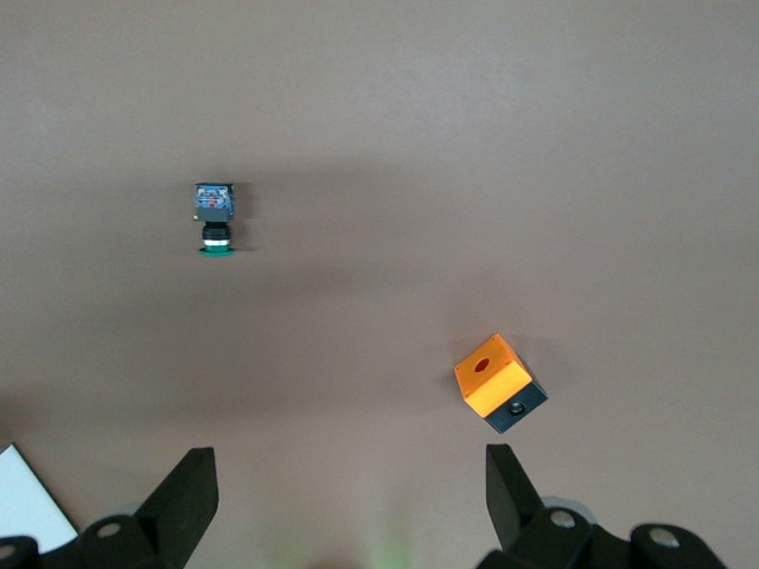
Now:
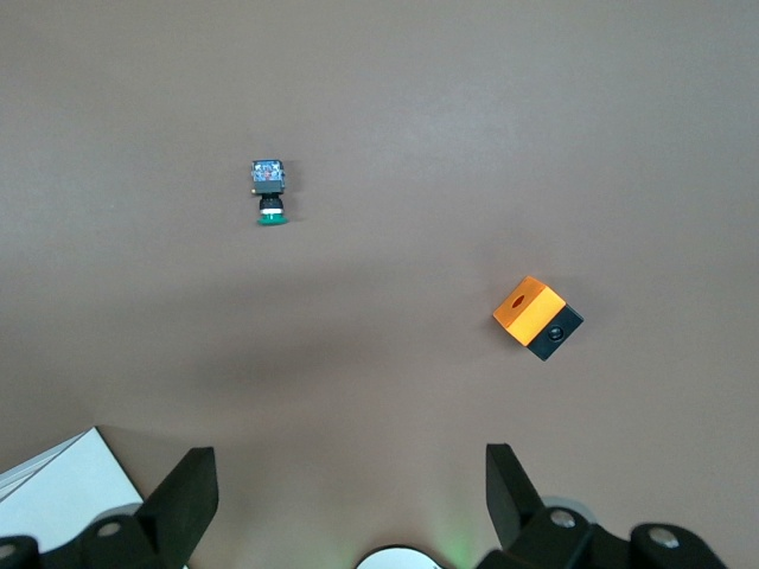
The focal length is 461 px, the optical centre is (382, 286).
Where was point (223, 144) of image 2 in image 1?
[163, 157]
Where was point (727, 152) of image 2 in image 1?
[729, 224]
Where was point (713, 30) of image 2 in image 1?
[739, 88]
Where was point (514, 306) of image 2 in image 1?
[476, 370]
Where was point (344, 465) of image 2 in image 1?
[284, 499]
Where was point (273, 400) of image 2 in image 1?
[212, 432]
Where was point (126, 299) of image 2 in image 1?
[48, 318]
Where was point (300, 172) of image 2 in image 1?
[253, 197]
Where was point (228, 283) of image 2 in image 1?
[165, 312]
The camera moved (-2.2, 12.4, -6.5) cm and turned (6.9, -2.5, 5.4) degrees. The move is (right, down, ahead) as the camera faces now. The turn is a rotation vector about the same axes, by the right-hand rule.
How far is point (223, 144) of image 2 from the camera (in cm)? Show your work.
Match in image 1: (163, 157)
Lens distortion: small
Without the rotation = (163, 157) rotated by (-6.9, 2.5, -5.4) degrees = (184, 236)
Disparity in y = 236 − 144 = 92 px
Pixels from centre = 236 − 286 = -50 px
Depth = (focal length × move down − pixels from centre × move ahead) / disparity = (461 × 12.4 − (-50) × (-6.5)) / 92 = (5716.4 − 325) / 92 = 5391.4 / 92 = 58.6 cm
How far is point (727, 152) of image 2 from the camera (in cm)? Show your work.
Match in image 1: (729, 224)
Lens distortion: small
Without the rotation = (729, 224) rotated by (-6.9, 2.5, -5.4) degrees = (752, 245)
Disparity in y = 245 − 152 = 93 px
Pixels from centre = 245 − 286 = -41 px
Depth = (focal length × move down − pixels from centre × move ahead) / disparity = (461 × 12.4 − (-41) × (-6.5)) / 93 = (5716.4 − 266.5) / 93 = 5449.9 / 93 = 58.6 cm
